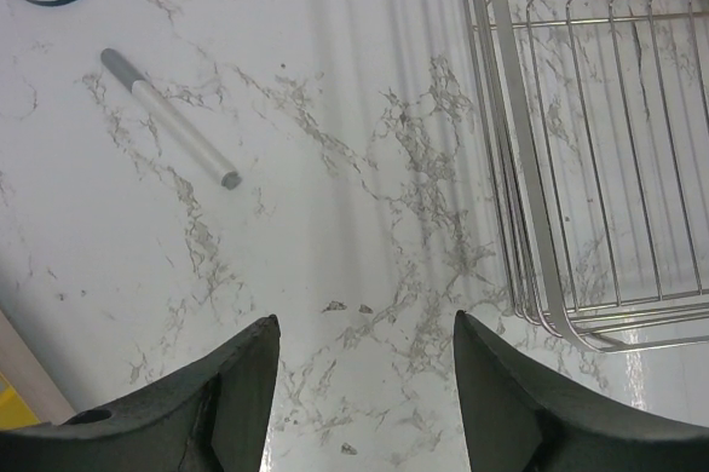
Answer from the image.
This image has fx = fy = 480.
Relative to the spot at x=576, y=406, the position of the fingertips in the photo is higher.
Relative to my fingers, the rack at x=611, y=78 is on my right.
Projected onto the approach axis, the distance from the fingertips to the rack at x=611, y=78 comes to 10 inches.
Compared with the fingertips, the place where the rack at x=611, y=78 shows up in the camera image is higher.
